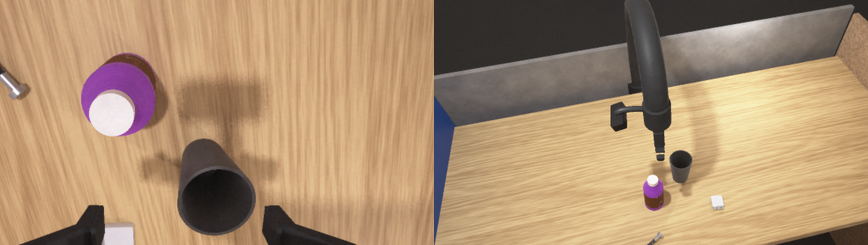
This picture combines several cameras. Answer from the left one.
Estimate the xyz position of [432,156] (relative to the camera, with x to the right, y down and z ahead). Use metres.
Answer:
(0.252, 0.041, 0.432)

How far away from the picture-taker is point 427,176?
0.44m

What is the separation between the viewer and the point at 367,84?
1.283 ft

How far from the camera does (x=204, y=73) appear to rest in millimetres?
357

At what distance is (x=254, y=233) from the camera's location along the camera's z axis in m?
0.43

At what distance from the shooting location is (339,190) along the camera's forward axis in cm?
42.7

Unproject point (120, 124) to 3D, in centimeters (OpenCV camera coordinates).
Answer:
(-6.7, 0.2, 22.6)

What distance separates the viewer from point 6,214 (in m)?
0.36

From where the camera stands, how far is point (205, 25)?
343mm

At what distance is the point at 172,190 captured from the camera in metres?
0.39

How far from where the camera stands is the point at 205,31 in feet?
1.13

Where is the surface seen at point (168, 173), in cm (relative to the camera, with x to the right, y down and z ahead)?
(-5.7, 5.9, 38.4)
